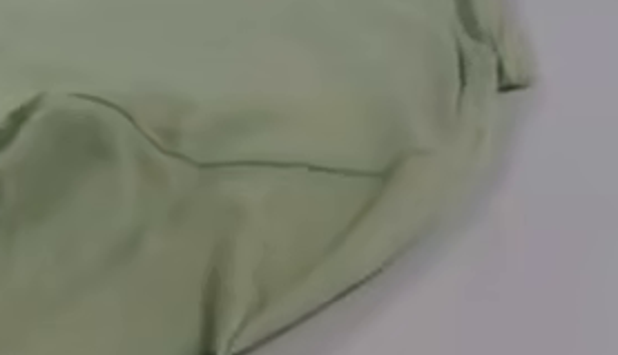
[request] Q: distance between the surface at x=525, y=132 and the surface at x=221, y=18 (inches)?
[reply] 8.2 in.
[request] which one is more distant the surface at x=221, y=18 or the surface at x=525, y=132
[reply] The surface at x=221, y=18.
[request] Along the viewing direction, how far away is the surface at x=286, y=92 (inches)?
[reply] 15.6 in.
